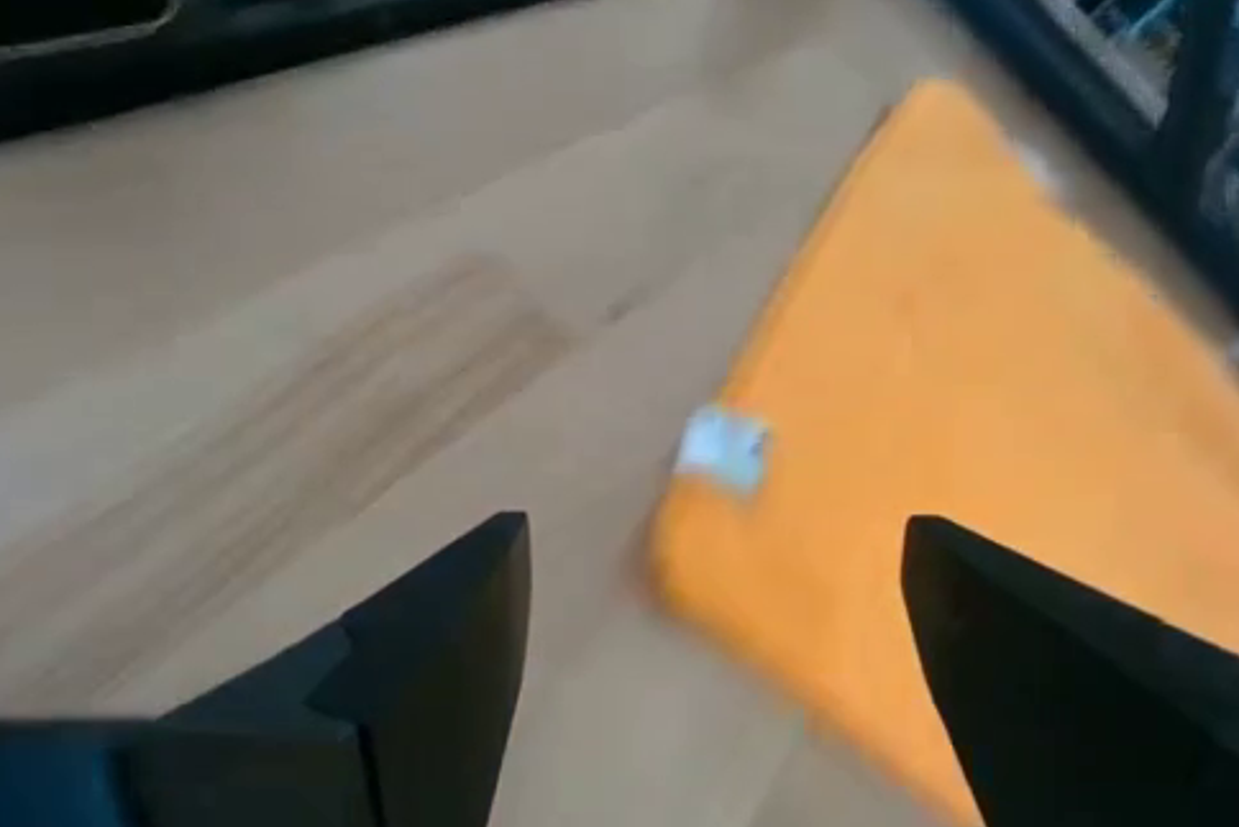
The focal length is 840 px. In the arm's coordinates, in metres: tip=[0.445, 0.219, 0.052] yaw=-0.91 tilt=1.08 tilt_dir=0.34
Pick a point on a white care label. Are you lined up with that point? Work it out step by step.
White care label: pixel (723, 439)
Going straight down, the gripper lands at: (523, 693)
Gap right in the image ≈ 0.046 m
Gap up in the image ≈ 0.069 m
Image right, in the arm's axes = (cos(yaw), sin(yaw)) = (cos(-0.91), sin(-0.91)) = (0.614, -0.790)
Image up, in the arm's axes = (-sin(yaw), cos(yaw)) = (0.790, 0.614)
Move = gap right * image right + gap up * image up = 0.046 * (0.614, -0.790) + 0.069 * (0.790, 0.614) = (0.083, 0.006) m
Target = tip + move = (0.445, 0.219) + (0.083, 0.006) = (0.528, 0.225) m
Length of the move = sqrt(0.083^2 + 0.006^2) = 0.083 m
Lined up (within 0.02 m)? 0.083 >= 0.02, so no
